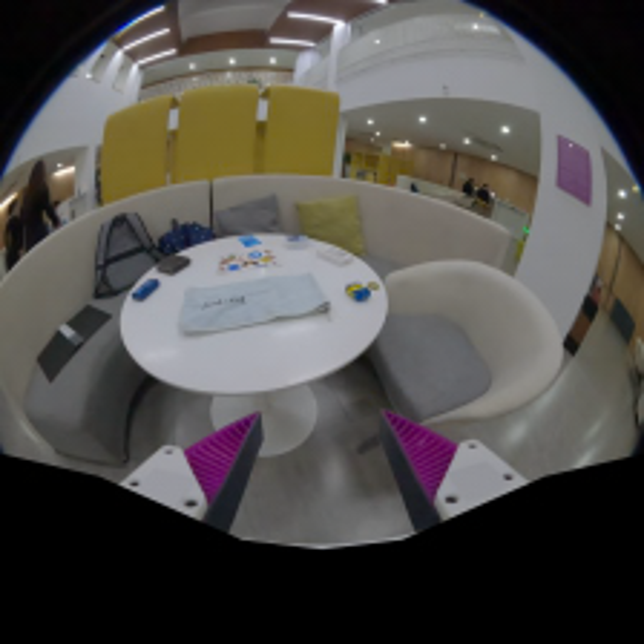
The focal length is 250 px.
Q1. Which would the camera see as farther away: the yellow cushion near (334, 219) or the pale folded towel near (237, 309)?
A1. yellow cushion

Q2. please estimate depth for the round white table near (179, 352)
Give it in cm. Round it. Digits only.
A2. 47

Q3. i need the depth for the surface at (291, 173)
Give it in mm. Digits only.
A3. 1639

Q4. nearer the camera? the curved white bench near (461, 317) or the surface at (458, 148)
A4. curved white bench near (461, 317)

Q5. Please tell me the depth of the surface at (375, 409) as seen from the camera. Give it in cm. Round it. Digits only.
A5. 119

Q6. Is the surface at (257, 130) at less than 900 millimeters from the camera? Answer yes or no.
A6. No

